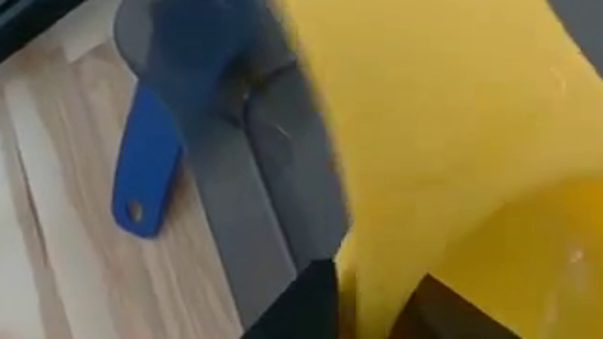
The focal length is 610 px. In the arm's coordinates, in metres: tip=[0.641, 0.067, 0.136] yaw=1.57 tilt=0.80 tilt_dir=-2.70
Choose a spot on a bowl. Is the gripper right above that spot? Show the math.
Bowl: pixel (356, 283)
Going straight down, the gripper lands at: (362, 282)
Error right in the image ≈ 0.005 m
Error up in the image ≈ -0.003 m
Image right, in the arm's axes = (cos(yaw), sin(yaw)) = (cos(1.57), sin(1.57)) = (0.001, 1.000)
Image up, in the arm's axes = (-sin(yaw), cos(yaw)) = (-1.000, 0.001)
Move = error right · image right + error up · image up = 0.005 · (0.001, 1.000) + (-0.003) · (-1.000, 0.001) = (0.003, 0.005) m
New position = tip + move = (0.641, 0.067) + (0.003, 0.005) = (0.644, 0.072) m
Distance to move = √(0.003² + 0.005²) = 0.006 m
Lined up (within 0.02 m)? 0.006 < 0.02, so yes
